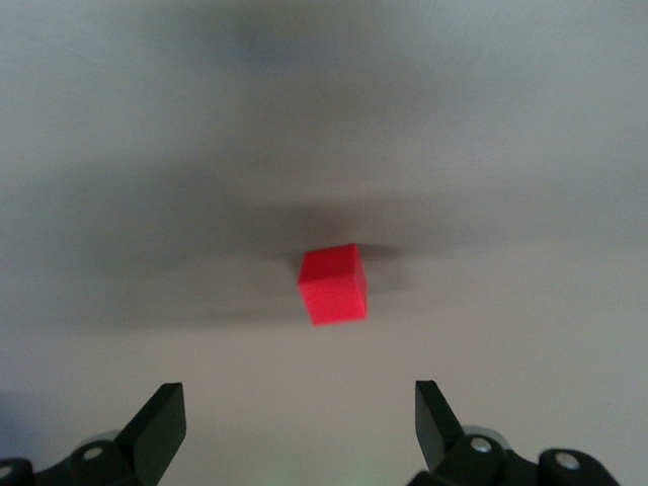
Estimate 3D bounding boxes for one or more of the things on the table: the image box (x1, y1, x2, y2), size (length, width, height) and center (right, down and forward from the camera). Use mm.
1. red cube: [298, 244, 368, 326], [38, 36, 36], [8, 24, 252] mm

